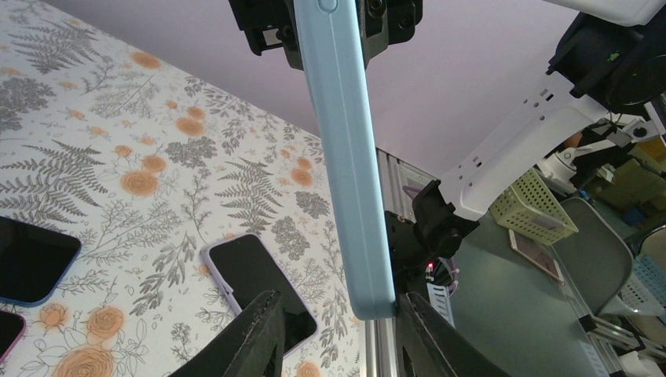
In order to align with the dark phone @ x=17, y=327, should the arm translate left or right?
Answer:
left
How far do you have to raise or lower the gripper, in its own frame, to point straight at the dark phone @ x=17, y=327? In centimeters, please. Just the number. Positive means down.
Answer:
14
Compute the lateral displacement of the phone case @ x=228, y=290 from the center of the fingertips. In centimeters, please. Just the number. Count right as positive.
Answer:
-12
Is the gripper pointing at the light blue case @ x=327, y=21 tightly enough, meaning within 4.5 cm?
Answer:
No.
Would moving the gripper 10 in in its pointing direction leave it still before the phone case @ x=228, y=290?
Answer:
No.
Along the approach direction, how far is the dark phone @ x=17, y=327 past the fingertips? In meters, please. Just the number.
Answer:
0.12
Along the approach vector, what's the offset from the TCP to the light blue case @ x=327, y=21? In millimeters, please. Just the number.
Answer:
6
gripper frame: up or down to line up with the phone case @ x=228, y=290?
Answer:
down
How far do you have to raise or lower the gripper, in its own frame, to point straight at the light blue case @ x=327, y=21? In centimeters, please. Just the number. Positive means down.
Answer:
-7
